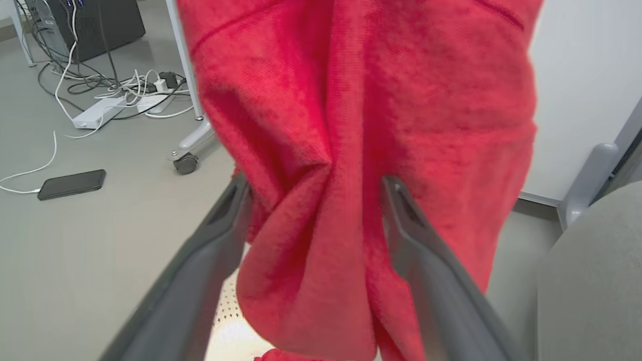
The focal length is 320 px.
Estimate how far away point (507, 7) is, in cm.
9.1
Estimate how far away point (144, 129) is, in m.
1.081
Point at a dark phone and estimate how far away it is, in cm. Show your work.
Pixel: (70, 183)
Edge pixels: (39, 191), (104, 178)
Apparent size = sqrt((104 - 39)^2 + (191 - 178)^2) = 66 px
Physical size ≈ 17.0 cm
Distance from the camera = focal length * physical size / apparent size = 320 * 17.0 / 66 = 82.4 cm
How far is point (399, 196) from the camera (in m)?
0.093
